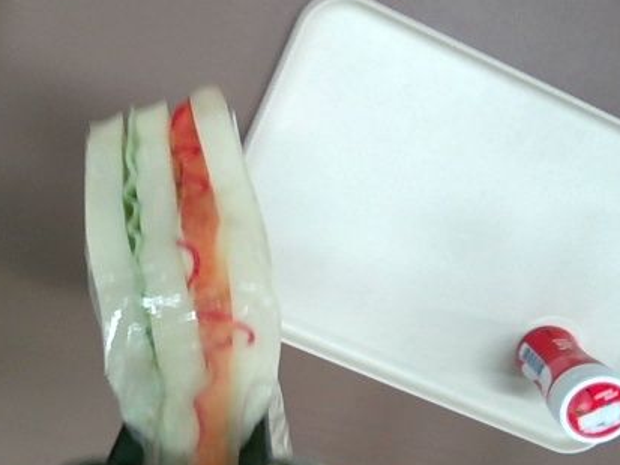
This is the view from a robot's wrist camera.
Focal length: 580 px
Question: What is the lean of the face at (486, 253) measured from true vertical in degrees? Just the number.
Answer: 89

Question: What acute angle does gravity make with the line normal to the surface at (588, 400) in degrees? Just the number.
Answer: 8

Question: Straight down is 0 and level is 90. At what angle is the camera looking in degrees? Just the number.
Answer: 17

